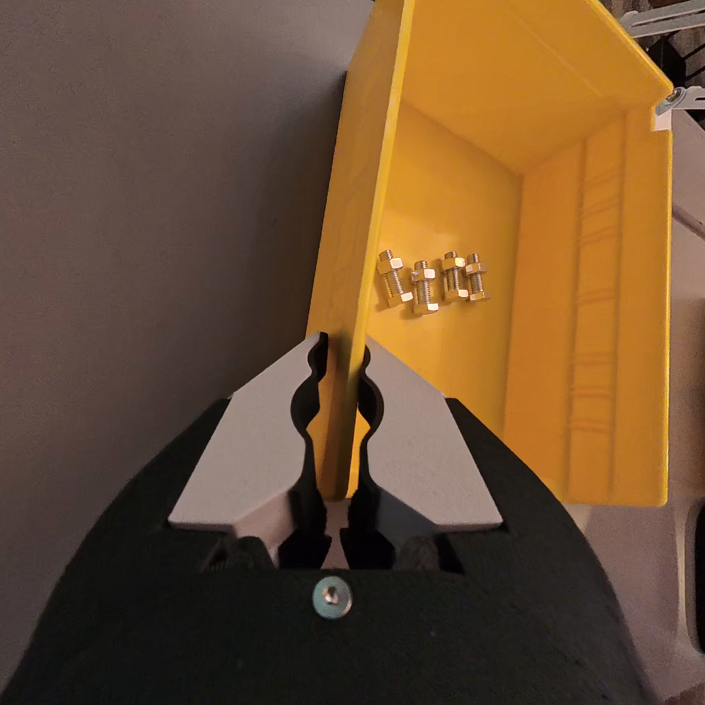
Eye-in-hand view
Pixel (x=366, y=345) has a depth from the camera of 121 mm.
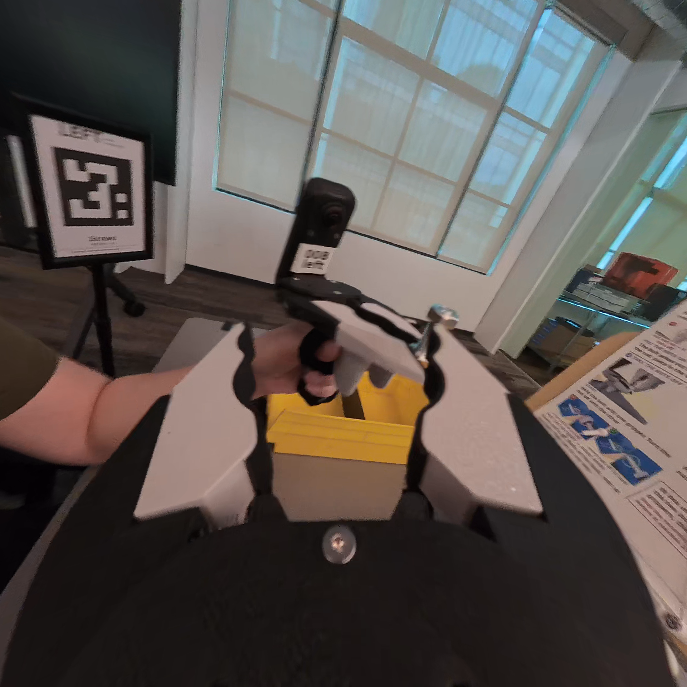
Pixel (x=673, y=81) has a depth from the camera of 2274 mm.
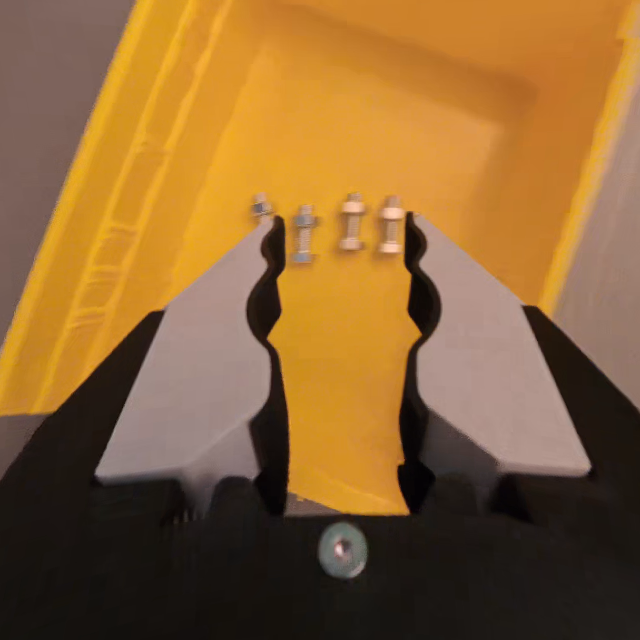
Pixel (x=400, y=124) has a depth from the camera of 262 mm.
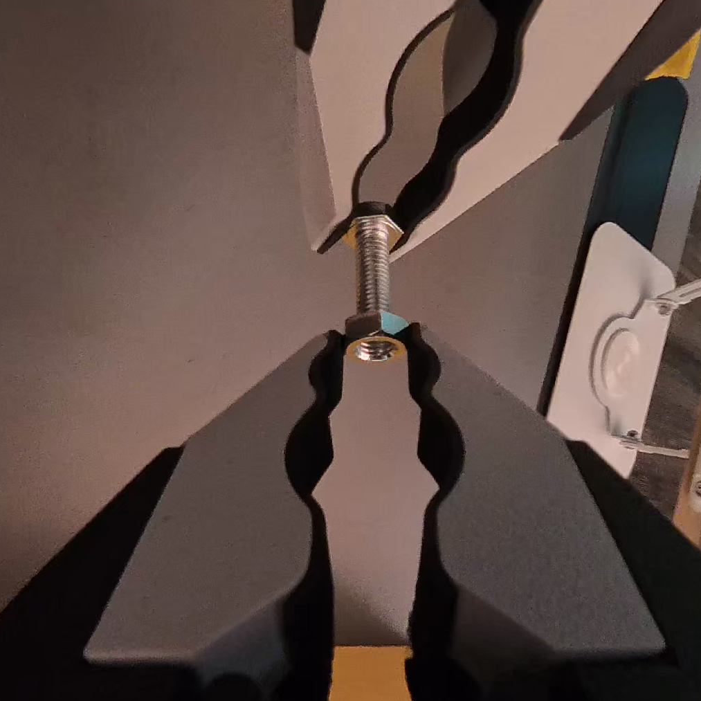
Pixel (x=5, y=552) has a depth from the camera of 248 mm.
